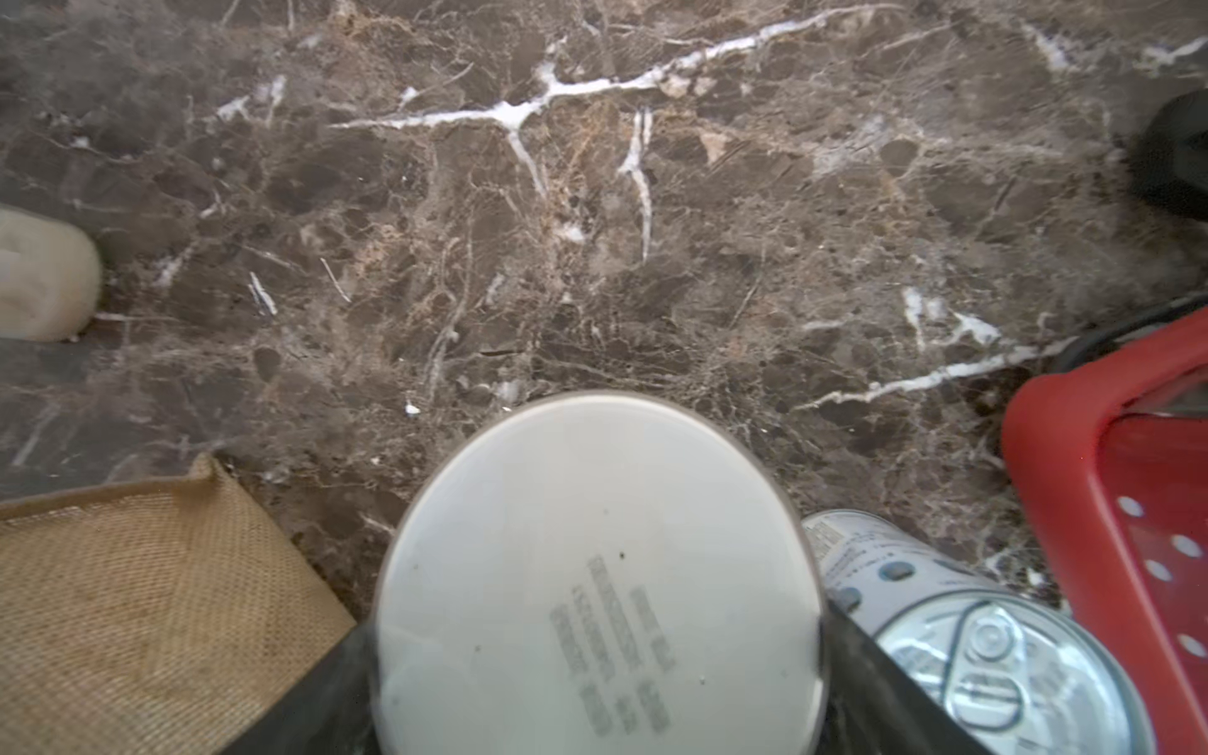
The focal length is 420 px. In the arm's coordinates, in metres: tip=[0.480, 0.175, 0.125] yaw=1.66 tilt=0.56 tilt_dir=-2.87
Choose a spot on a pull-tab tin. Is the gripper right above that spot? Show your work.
Pull-tab tin: at (980, 654)
Spot straight below the gripper: (604, 615)
Gap right in the image ≈ 0.098 m
Gap up in the image ≈ -0.016 m
Image right, in the arm's axes = (cos(yaw), sin(yaw)) = (cos(1.66), sin(1.66)) = (-0.089, 0.996)
Image up, in the arm's axes = (-sin(yaw), cos(yaw)) = (-0.996, -0.089)
Move = gap right × image right + gap up × image up = 0.098 × (-0.089, 0.996) + (-0.016) × (-0.996, -0.089) = (0.007, 0.099) m
New position = tip + move = (0.480, 0.175) + (0.007, 0.099) = (0.487, 0.274) m
Distance to move = √(0.007² + 0.099²) = 0.099 m
Lined up (within 0.02 m)? 0.099 ≥ 0.02, so no
